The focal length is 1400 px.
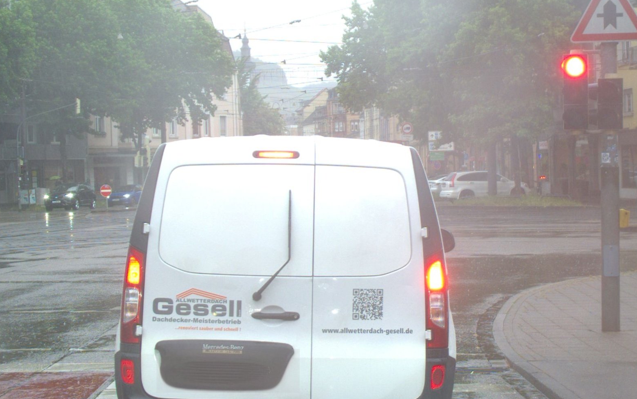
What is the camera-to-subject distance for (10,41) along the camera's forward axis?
78.9 m

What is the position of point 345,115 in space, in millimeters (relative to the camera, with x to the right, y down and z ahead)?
(132, -415, 6929)

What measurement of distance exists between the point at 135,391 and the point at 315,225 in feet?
3.88

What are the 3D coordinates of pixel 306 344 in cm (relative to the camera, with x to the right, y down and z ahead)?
(-6, 70, 684)

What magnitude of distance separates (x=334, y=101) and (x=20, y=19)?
75274 mm

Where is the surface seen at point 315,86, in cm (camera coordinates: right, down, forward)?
(-1, -55, 687)

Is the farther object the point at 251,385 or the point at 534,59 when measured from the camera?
the point at 534,59

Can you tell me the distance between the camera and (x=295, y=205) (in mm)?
6873

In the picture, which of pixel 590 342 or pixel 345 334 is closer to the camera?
pixel 345 334

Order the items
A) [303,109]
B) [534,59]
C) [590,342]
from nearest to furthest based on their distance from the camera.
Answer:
[303,109], [590,342], [534,59]

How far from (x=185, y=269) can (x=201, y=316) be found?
0.25 metres

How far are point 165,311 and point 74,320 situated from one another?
1.50 ft

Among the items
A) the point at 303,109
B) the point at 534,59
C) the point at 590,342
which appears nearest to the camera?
the point at 303,109

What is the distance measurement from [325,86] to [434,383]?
60.6 inches

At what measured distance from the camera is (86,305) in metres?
6.96

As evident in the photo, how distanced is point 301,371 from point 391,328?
0.49 m

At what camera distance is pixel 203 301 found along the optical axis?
22.5ft

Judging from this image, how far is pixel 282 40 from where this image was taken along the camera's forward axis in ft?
22.4

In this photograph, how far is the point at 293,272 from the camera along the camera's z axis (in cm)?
684

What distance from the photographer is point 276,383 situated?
679cm

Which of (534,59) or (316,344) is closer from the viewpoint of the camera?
(316,344)

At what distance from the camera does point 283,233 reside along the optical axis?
22.4 feet

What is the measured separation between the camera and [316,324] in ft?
22.4
